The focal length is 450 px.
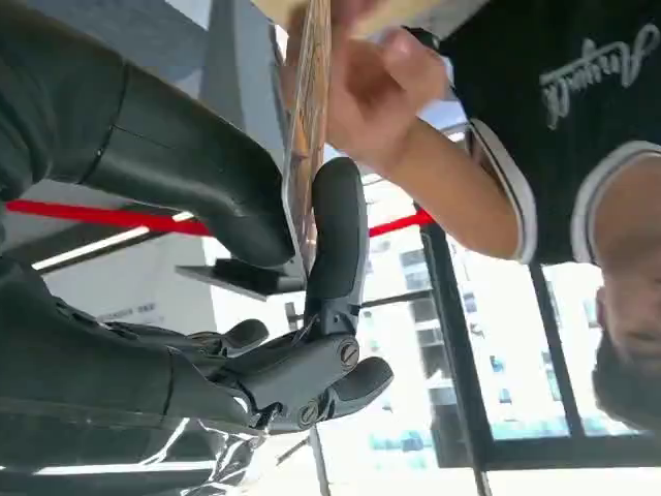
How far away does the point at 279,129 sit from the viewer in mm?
1442

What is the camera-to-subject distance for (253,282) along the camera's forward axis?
1.20m

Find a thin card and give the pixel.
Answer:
(303, 134)

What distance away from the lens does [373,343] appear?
3.71 meters

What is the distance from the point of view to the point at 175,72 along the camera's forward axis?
184.7 cm
